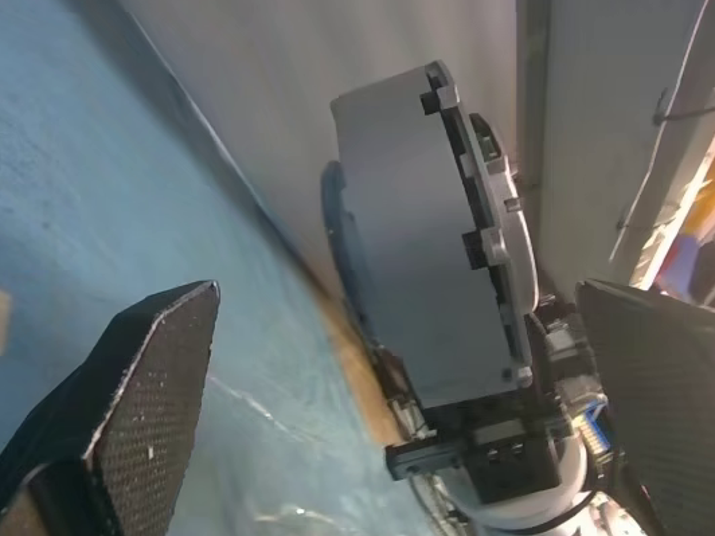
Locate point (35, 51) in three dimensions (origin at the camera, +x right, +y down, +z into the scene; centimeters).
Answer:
(-18.5, -12.4, 29.1)

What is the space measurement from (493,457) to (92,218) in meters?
0.209

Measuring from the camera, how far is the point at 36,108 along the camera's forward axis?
255mm

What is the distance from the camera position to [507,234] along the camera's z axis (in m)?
0.109

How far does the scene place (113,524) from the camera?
2.45 inches

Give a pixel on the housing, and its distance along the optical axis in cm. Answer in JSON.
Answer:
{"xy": [426, 270], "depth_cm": 10.9}

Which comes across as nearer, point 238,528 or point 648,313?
point 648,313

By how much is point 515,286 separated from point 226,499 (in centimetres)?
19.8

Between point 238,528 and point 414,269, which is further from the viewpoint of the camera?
point 238,528

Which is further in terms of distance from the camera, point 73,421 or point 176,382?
point 176,382

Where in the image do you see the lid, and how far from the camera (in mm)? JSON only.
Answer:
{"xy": [500, 229], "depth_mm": 105}

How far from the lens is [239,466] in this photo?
281 mm

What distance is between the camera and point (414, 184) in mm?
106

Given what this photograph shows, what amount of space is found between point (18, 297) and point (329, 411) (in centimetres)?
41.0

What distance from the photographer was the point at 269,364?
16.98 inches

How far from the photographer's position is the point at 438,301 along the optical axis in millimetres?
113

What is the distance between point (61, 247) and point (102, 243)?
39 mm

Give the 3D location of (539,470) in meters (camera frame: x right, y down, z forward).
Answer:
(0.067, 0.075, 0.199)

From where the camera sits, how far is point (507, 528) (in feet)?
0.711
